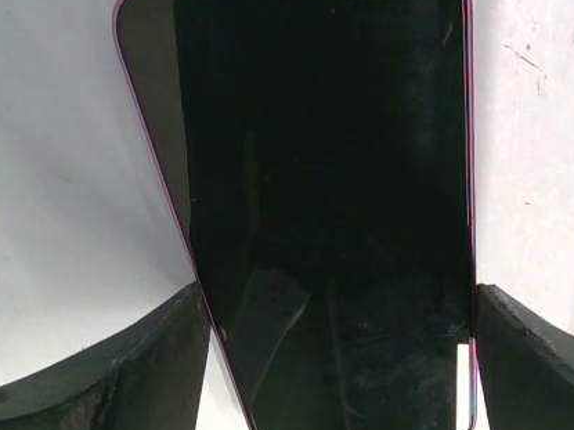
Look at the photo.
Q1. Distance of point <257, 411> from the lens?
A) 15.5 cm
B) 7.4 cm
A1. A

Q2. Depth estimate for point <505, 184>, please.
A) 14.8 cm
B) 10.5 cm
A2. A

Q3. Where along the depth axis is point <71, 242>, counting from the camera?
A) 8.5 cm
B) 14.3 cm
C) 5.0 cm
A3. B

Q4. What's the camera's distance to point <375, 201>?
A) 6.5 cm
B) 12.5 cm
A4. B

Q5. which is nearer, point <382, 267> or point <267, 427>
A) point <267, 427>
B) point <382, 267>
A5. B

